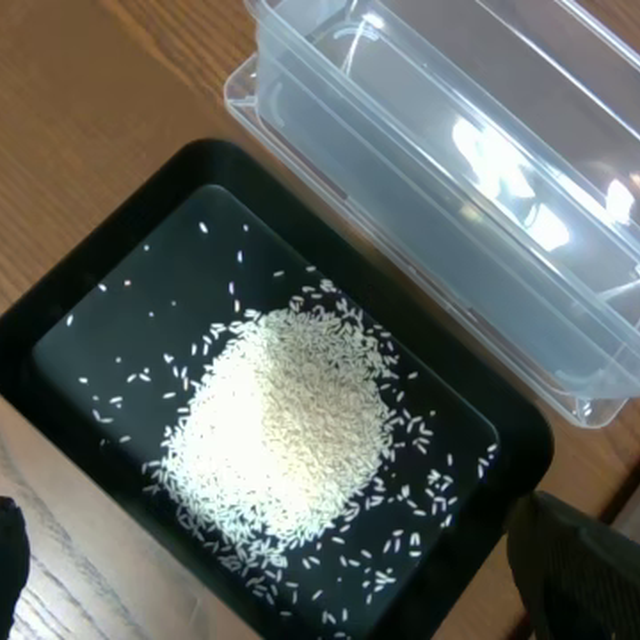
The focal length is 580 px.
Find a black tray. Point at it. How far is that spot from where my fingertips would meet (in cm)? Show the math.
Where the fingertips would meet: at (258, 525), depth: about 9.5 cm
Black tray: at (143, 320), depth: about 34.1 cm
Ahead = object depth - fingertip depth = 34.1 - 9.5 = 24.6 cm
Right of the fingertips: about -7.0 cm
Down from the fingertips: about -3.4 cm
Distance = sqrt(ahead^2 + right^2 + down^2) = sqrt(24.6^2 + (-7.0)^2 + (-3.4)^2) = 25.8 cm
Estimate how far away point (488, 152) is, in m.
0.395
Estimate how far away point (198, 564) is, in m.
0.315
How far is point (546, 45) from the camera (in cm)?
33.6
